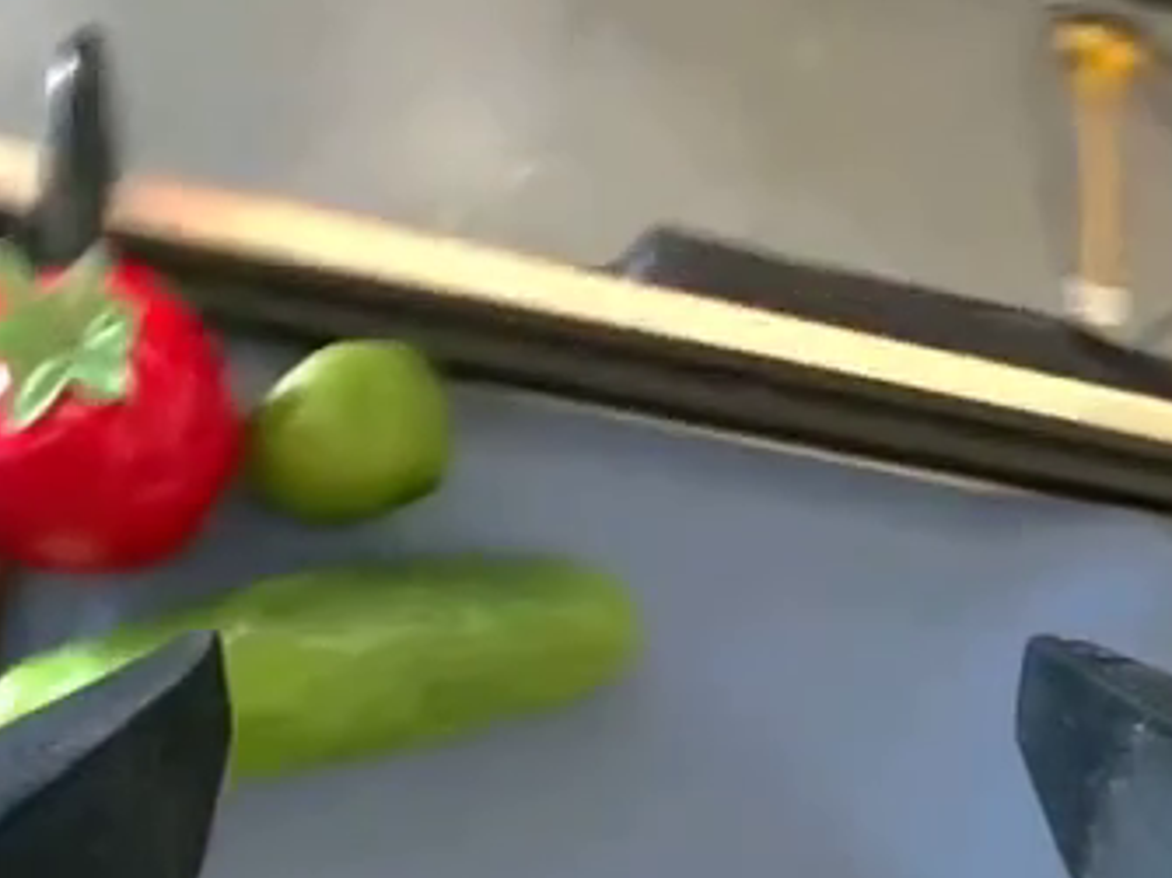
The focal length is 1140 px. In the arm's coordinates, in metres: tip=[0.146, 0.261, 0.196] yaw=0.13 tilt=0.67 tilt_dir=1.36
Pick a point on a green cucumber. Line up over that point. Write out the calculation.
Green cucumber: at (316, 659)
Spot straight below the gripper: (385, 758)
Gap right in the picture ≈ -0.018 m
Gap up in the picture ≈ 0.022 m
Picture right, in the arm's axes = (cos(yaw), sin(yaw)) = (cos(0.13), sin(0.13)) = (0.992, 0.130)
Picture up, in the arm's axes = (-sin(yaw), cos(yaw)) = (-0.130, 0.992)
Move = gap right × picture right + gap up × picture up = -0.018 × (0.992, 0.130) + 0.022 × (-0.130, 0.992) = (-0.021, 0.019) m
Goal = tip + move = (0.146, 0.261) + (-0.021, 0.019) = (0.125, 0.280) m
Length of the move = √((-0.021)² + 0.019²) = 0.028 m
Lined up before moving (within 0.02 m)? 0.028 ≥ 0.02, so no
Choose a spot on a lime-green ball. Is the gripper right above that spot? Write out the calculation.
Lime-green ball: at (348, 428)
Spot straight below the gripper: (385, 758)
Gap right in the picture ≈ -0.013 m
Gap up in the picture ≈ 0.077 m
Picture right, in the arm's axes = (cos(yaw), sin(yaw)) = (cos(0.13), sin(0.13)) = (0.992, 0.130)
Picture up, in the arm's axes = (-sin(yaw), cos(yaw)) = (-0.130, 0.992)
Move = gap right × picture right + gap up × picture up = -0.013 × (0.992, 0.130) + 0.077 × (-0.130, 0.992) = (-0.023, 0.075) m
Goal = tip + move = (0.146, 0.261) + (-0.023, 0.075) = (0.123, 0.336) m
Length of the move = √((-0.023)² + 0.075²) = 0.078 m
Lined up (within 0.02 m)? 0.078 ≥ 0.02, so no
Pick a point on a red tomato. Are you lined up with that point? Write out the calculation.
Red tomato: at (71, 425)
Spot straight below the gripper: (385, 758)
Gap right in the picture ≈ -0.071 m
Gap up in the picture ≈ 0.063 m
Picture right, in the arm's axes = (cos(yaw), sin(yaw)) = (cos(0.13), sin(0.13)) = (0.992, 0.130)
Picture up, in the arm's axes = (-sin(yaw), cos(yaw)) = (-0.130, 0.992)
Move = gap right × picture right + gap up × picture up = -0.071 × (0.992, 0.130) + 0.063 × (-0.130, 0.992) = (-0.079, 0.053) m
Goal = tip + move = (0.146, 0.261) + (-0.079, 0.053) = (0.067, 0.314) m
Length of the move = √((-0.079)² + 0.053²) = 0.095 m
Lined up (within 0.02 m)? 0.095 ≥ 0.02, so no
